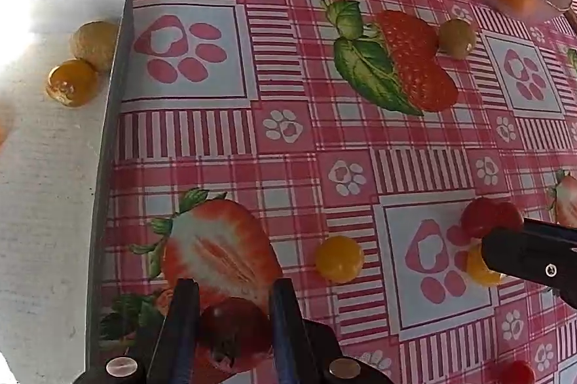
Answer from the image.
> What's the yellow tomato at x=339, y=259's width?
I'd say 22mm.
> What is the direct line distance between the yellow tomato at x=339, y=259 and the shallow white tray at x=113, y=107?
The distance is about 115mm.
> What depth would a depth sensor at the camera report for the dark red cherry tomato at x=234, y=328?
That's 163mm.
